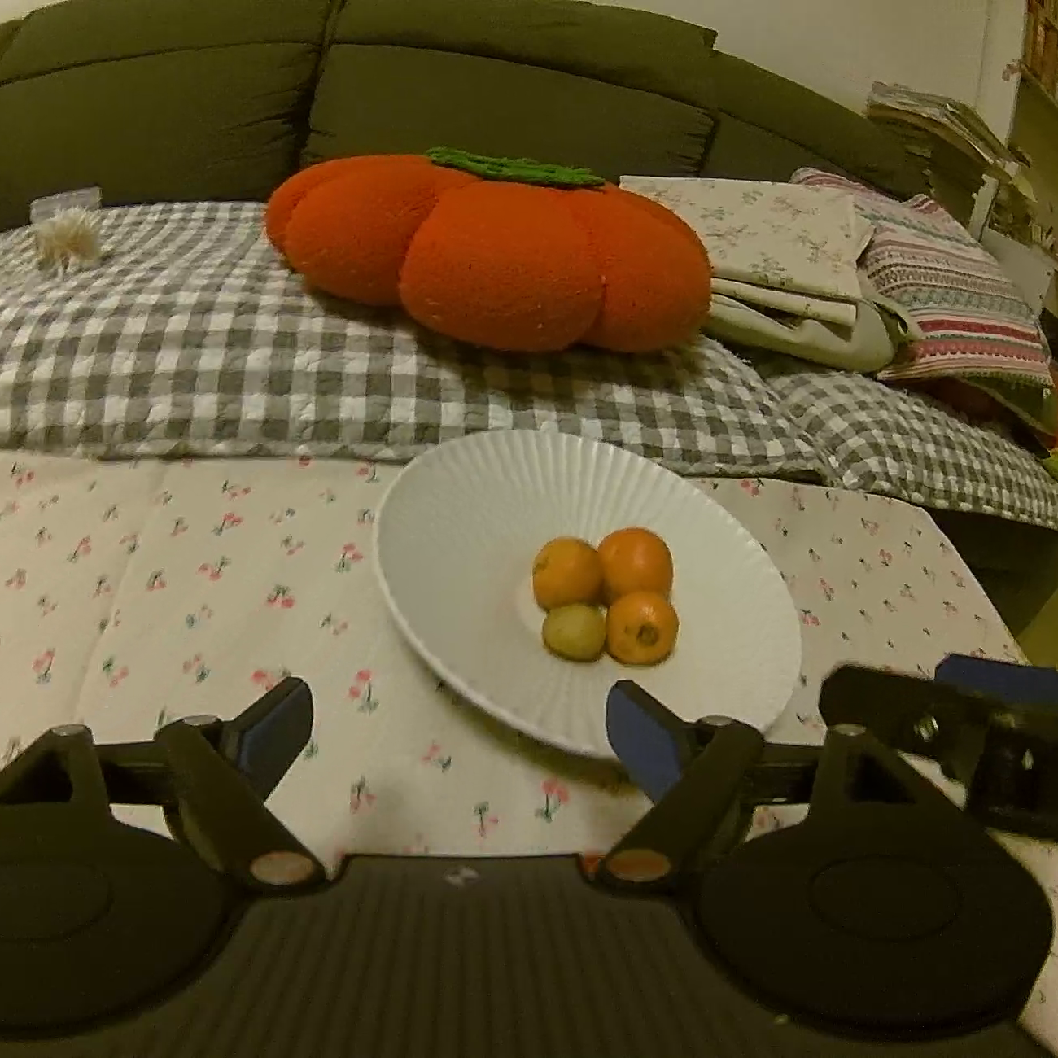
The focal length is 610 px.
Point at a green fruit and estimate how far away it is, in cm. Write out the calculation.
Location: (574, 630)
Endpoints: (542, 632), (605, 632)
Apparent span = 605 - 542 = 63 px
True span ≈ 2.9 cm
Depth = focal length · true span / apparent span = 610 · 2.9 / 63 = 28.1 cm
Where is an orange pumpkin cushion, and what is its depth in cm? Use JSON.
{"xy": [510, 266], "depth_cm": 34.0}
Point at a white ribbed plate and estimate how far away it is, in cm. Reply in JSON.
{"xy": [465, 519], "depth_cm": 31.0}
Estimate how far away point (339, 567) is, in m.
0.30
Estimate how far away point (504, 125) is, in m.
0.70
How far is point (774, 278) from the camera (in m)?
0.52
